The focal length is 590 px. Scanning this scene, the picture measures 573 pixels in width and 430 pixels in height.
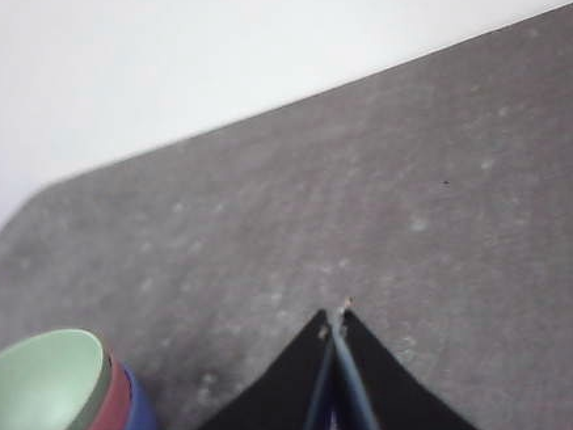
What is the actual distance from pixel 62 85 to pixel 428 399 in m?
0.972

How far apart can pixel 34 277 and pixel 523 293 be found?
65.9 cm

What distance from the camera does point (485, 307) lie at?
414mm

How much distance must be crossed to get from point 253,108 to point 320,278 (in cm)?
43.7

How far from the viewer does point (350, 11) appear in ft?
2.515

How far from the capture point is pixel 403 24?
2.497 ft

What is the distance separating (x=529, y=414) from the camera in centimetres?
34.0

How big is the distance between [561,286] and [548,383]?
76mm

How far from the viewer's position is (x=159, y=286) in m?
0.657

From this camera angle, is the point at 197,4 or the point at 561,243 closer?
the point at 561,243

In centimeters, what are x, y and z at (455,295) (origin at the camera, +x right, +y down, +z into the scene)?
(12.7, 6.1, 43.6)

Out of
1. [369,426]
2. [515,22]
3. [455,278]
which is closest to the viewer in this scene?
[369,426]

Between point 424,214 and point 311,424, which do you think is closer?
point 311,424

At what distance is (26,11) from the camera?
88.4 cm

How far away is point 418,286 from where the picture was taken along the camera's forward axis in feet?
1.517

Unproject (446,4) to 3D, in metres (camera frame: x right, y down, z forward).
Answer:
(0.201, -0.265, 0.730)

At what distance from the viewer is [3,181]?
1136mm

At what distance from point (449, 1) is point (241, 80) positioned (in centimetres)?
31.4

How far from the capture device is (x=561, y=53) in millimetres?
612

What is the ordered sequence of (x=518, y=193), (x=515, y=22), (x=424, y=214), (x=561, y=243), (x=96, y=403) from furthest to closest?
(x=515, y=22), (x=424, y=214), (x=518, y=193), (x=561, y=243), (x=96, y=403)

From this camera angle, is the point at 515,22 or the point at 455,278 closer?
the point at 455,278

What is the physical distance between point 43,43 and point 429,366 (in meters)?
0.775

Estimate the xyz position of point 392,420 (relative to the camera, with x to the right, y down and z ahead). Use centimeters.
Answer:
(1.5, 2.9, 8.3)
